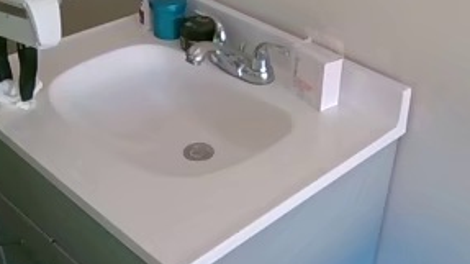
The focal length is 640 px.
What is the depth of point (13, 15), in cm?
91.8
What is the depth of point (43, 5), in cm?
89.4
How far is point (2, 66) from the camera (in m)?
1.005
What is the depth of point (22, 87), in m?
0.976
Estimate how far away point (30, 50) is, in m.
0.950
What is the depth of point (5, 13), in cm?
93.0
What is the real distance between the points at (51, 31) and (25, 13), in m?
0.042
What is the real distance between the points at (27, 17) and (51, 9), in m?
0.036
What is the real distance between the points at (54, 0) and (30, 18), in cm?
4.5
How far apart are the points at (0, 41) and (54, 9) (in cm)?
14.2
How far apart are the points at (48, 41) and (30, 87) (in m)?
0.107
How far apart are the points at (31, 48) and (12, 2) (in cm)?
7.2
